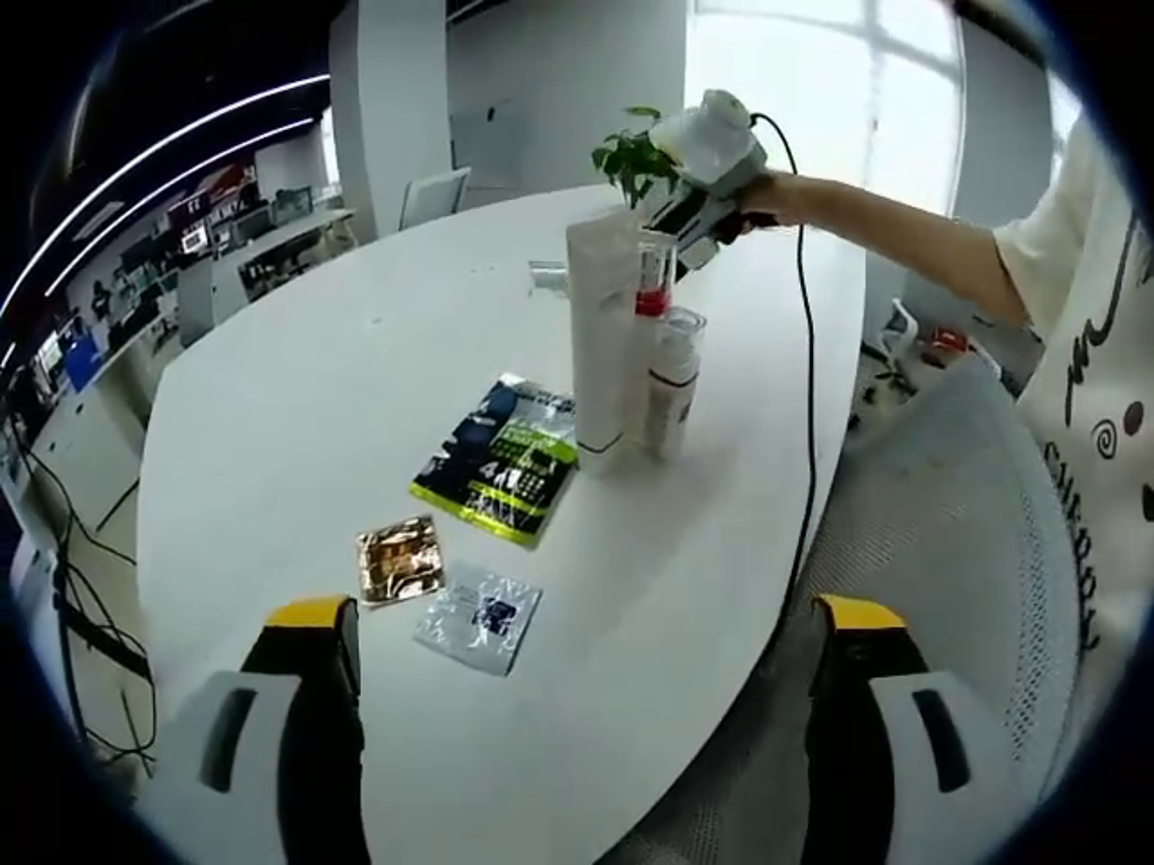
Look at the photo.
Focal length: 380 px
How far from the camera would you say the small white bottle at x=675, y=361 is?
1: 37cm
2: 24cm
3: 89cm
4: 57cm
2
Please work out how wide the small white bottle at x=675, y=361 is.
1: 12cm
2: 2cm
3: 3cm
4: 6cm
3
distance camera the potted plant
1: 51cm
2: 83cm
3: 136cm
2
